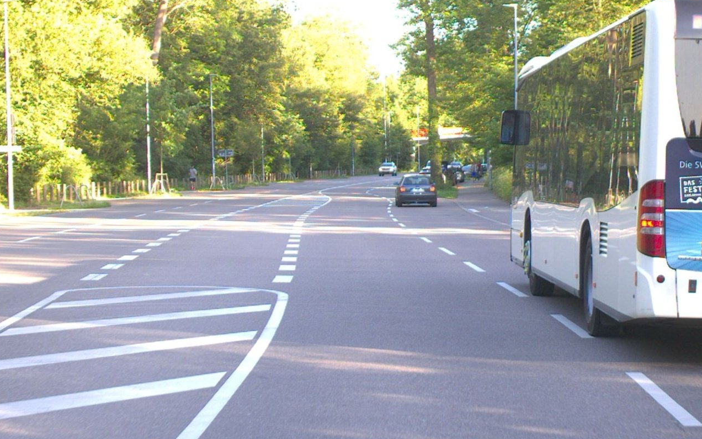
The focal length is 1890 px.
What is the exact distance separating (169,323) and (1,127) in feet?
208

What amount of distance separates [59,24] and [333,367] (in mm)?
66895

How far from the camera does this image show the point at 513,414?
11.9m

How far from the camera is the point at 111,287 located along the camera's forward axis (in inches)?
941

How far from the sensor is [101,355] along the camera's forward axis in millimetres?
15326

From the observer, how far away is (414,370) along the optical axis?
14339 millimetres

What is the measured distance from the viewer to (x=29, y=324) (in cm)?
1798

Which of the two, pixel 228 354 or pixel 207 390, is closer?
pixel 207 390

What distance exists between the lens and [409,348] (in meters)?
16.2

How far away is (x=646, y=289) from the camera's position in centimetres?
1479

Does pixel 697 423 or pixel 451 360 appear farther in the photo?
pixel 451 360

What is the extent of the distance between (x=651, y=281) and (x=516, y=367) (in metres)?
1.24

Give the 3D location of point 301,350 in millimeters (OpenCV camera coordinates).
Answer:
(-418, 1090, 15895)

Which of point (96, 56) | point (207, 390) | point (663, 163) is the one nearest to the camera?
point (207, 390)

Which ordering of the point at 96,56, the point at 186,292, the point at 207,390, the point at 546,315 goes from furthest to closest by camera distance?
the point at 96,56 > the point at 186,292 > the point at 546,315 > the point at 207,390

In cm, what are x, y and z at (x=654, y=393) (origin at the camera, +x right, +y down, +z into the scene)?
(209, 119, 1293)

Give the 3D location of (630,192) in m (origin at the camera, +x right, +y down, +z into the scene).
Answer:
(2.35, -0.22, 15.86)

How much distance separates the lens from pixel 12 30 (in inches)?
3112

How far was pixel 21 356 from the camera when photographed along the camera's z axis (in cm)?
1526

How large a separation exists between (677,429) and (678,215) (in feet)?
8.88

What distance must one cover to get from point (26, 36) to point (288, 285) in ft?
185

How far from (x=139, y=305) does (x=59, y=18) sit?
60.7 meters
